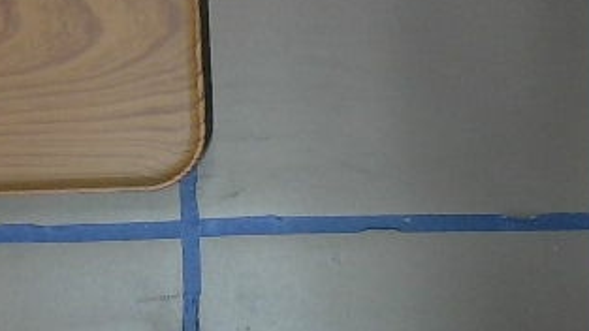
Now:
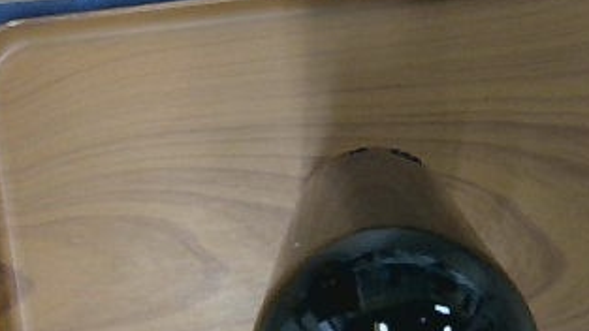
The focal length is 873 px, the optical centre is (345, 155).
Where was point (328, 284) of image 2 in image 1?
out of view
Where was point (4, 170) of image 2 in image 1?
out of view
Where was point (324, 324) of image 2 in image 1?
out of view
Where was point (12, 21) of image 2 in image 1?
out of view
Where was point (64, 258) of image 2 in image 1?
out of view
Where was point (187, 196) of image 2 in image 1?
out of view
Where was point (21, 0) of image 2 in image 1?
out of view
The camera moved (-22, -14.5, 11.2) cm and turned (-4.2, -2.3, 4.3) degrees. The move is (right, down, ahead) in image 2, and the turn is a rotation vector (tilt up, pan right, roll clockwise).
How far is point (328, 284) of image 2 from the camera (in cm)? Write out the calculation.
Same point in image 1: out of view, so can't triangulate
Depth ≈ 20.9 cm
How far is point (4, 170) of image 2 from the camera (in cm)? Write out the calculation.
Same point in image 1: out of view, so can't triangulate
Depth ≈ 38.7 cm
